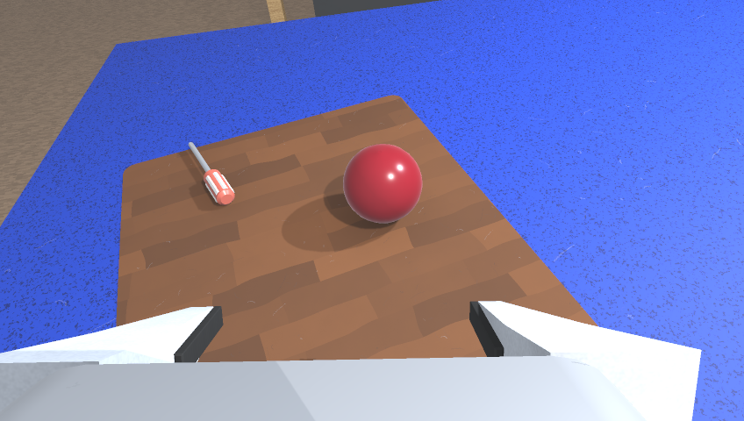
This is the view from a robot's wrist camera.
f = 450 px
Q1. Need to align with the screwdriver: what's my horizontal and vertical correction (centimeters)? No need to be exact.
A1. left 14, up 0

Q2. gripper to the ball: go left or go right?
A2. right

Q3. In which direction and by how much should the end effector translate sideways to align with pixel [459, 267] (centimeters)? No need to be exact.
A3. right 8

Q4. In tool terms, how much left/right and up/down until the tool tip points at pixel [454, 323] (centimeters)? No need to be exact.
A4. right 7, down 8

